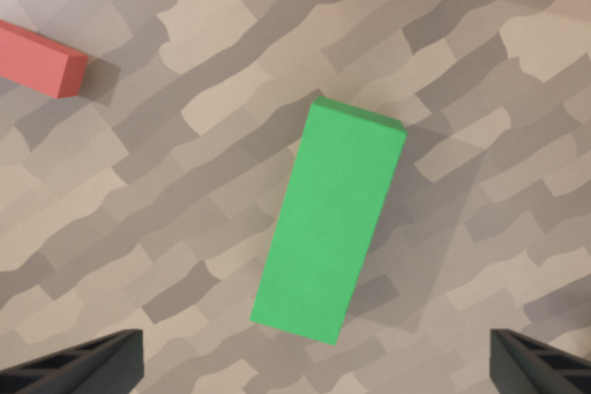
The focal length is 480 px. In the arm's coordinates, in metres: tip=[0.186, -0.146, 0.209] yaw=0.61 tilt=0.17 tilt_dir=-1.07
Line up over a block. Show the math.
Block: at (328, 218)
Spot straight below the gripper: (335, 216)
Offset right in the picture ≈ -0.003 m
Offset up in the picture ≈ -0.001 m
Picture right, in the arm's axes = (cos(yaw), sin(yaw)) = (cos(0.61), sin(0.61)) = (0.820, 0.573)
Picture up, in the arm's axes = (-sin(yaw), cos(yaw)) = (-0.573, 0.820)
Move = offset right · picture right + offset up · picture up = -0.003 · (0.820, 0.573) + (-0.001) · (-0.573, 0.820) = (-0.002, -0.003) m
Target = tip + move = (0.186, -0.146) + (-0.002, -0.003) = (0.184, -0.149) m
Distance to move = √((-0.002)² + (-0.003)²) = 0.004 m
Lined up before moving (within 0.02 m)? 0.004 < 0.02, so yes
